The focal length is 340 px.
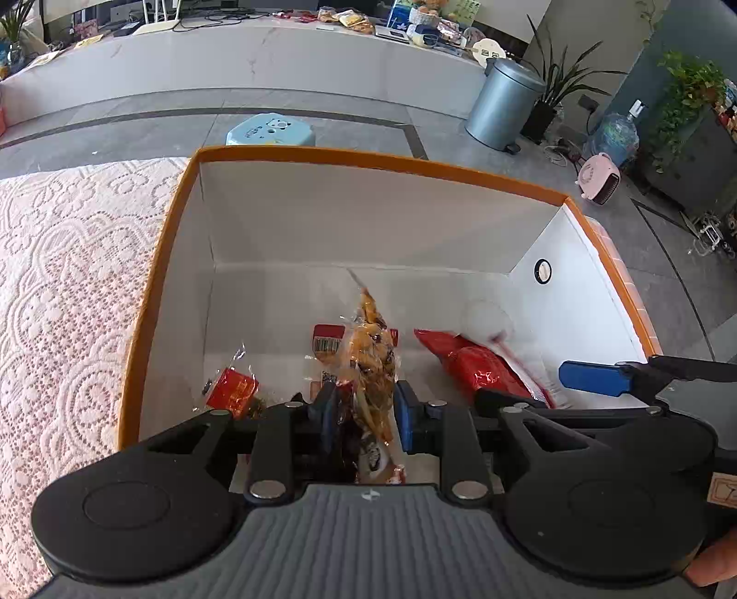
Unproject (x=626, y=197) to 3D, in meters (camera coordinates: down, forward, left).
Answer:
(-0.696, 1.643, -1.618)

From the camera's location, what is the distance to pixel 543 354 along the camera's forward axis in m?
0.290

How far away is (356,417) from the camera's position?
129 millimetres

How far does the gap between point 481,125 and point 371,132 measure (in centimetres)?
52.6

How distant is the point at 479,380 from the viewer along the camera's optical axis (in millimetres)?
202

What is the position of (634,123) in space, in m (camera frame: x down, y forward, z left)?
(-1.204, 1.496, -1.735)

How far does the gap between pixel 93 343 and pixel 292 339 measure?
16.6cm

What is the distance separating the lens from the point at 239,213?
225 millimetres

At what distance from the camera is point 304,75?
3.917ft

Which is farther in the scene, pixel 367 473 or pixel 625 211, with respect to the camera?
pixel 625 211

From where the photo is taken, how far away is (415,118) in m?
1.331

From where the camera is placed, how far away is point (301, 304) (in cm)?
26.4

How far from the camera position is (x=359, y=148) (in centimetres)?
111.3

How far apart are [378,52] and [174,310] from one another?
1442 mm

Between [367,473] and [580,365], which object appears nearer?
[367,473]

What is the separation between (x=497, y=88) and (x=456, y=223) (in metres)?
1.314

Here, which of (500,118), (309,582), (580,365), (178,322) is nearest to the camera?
(309,582)

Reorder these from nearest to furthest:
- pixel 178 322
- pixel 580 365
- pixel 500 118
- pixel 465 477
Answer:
pixel 465 477 < pixel 178 322 < pixel 580 365 < pixel 500 118

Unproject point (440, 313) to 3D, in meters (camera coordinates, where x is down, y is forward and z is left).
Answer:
(0.005, 0.289, -0.060)

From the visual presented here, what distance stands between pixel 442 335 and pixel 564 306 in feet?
0.400

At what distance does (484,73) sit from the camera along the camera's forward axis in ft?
3.958

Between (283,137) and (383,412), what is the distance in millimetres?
863

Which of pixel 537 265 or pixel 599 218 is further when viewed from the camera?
pixel 599 218
